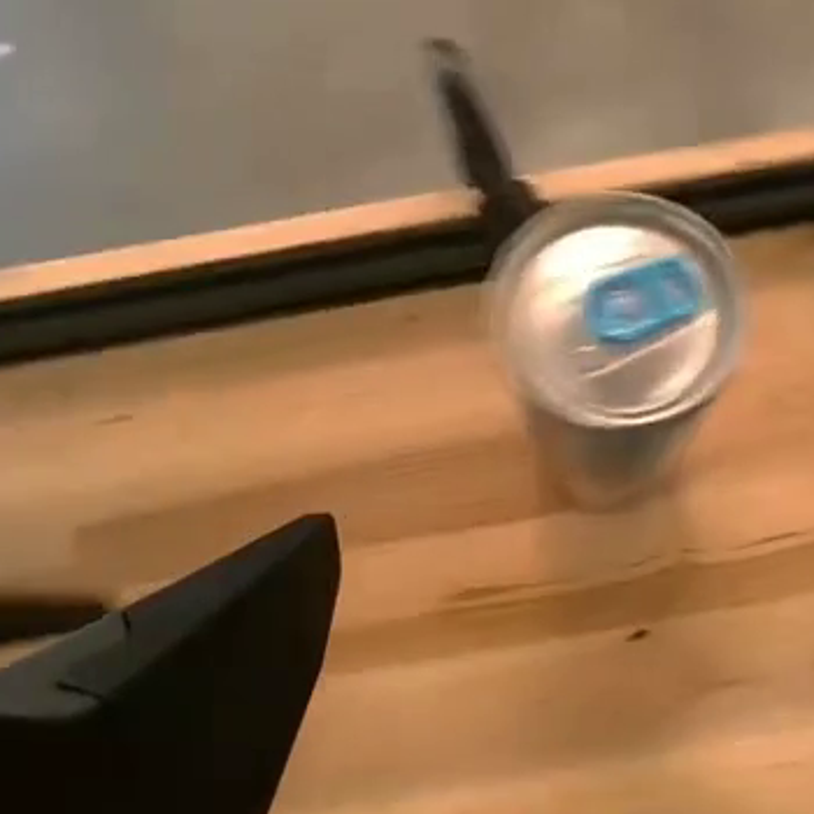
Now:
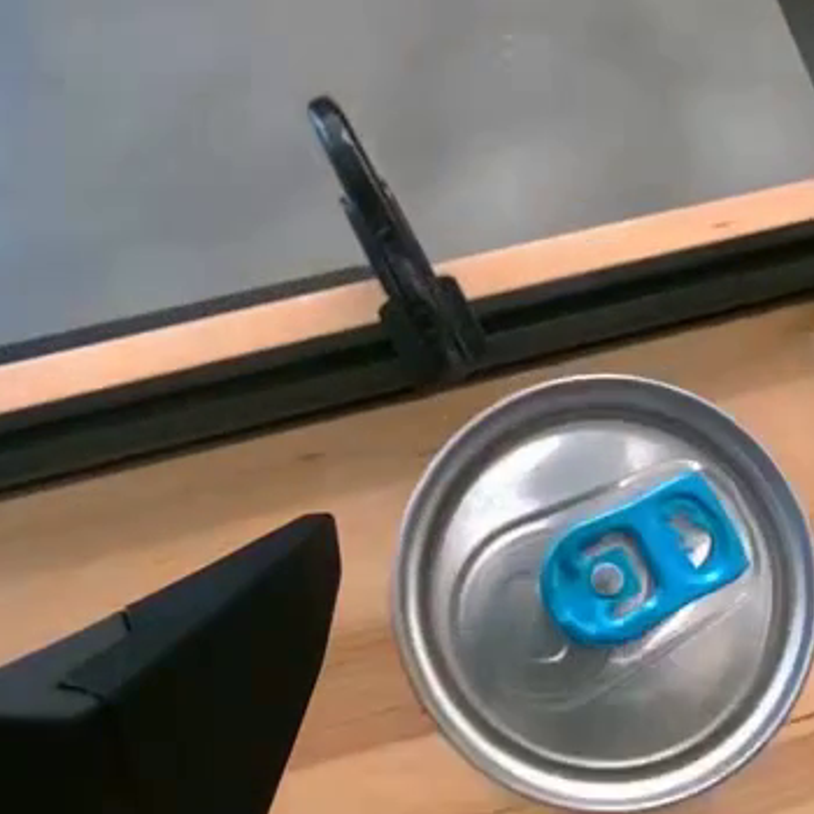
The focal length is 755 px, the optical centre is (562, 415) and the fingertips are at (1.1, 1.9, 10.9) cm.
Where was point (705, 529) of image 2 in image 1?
[682, 287]
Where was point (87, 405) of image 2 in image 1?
[240, 267]
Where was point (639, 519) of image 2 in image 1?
[643, 278]
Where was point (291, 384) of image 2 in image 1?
[399, 259]
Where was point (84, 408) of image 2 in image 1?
[238, 268]
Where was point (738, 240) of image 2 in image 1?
[757, 168]
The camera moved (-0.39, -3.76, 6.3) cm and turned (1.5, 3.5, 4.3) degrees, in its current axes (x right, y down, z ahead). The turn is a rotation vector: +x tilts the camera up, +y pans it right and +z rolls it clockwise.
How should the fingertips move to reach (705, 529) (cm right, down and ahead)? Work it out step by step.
Match in image 1: (682, 287)
Lens distortion: small
With the camera's turn undone = (682, 287) rotated by (-1.5, -3.5, -4.3) degrees = (626, 301)
Shift in y = 301 - 529 = -228 px
Pixels from centre = 301 - 415 = -114 px
Depth = (focal length · move down - pixels from centre · move ahead) / shift = (755 · (-3.76) - (-114) · 6.3) / (-228) = (-2838.8 - (-718.2)) / (-228) = -2120.6 / (-228) = 9.3 cm
Right of the camera = (x - centre x) · depth / focal length = (705 - 562) · 9.3 / 755 = 1.8 cm
Down from the camera = (y - centre y) · depth / focal length = (529 - 415) · 9.3 / 755 = 1.4 cm
Offset = (right, down, depth) - fingertips = (1.8, 1.4, 9.3) - (1.1, 1.9, 10.9) = (0.7, -0.5, -1.6) cm
Between the fingers? yes
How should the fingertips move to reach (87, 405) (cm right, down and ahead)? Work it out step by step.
Match in image 1: (240, 267)
Lens distortion: small
With the camera's turn undone = (240, 267) rotated by (-1.5, -3.5, -4.3) degrees = (176, 310)
Shift in y = 310 - 405 = -95 px
Pixels from centre = 310 - 415 = -105 px
Depth = (focal length · move down - pixels from centre · move ahead) / shift = (755 · (-3.76) - (-105) · 6.3) / (-95) = (-2838.8 - (-661.5)) / (-95) = -2177.3 / (-95) = 22.9 cm
Right of the camera ≈ -14.6 cm
Down from the camera ≈ -0.3 cm
Offset = (right, down, depth) - fingertips = (-14.6, -0.3, 22.9) - (1.1, 1.9, 10.9) = (-15.7, -2.2, 12.0) cm
Between the fingers? no
